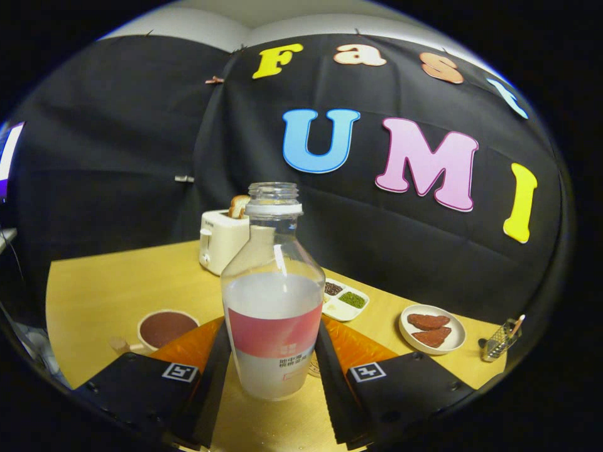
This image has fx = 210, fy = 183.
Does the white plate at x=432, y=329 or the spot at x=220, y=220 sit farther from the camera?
spot at x=220, y=220
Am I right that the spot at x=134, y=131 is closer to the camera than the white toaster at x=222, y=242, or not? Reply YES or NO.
NO.
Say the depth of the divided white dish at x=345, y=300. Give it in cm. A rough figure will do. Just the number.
45
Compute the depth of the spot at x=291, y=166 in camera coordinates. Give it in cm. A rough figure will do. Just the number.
78
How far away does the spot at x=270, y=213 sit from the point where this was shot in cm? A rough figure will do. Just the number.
10
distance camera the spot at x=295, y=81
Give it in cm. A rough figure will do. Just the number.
70
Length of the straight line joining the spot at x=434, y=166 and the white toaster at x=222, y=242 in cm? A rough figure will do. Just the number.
66
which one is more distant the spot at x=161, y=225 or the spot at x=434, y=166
spot at x=161, y=225
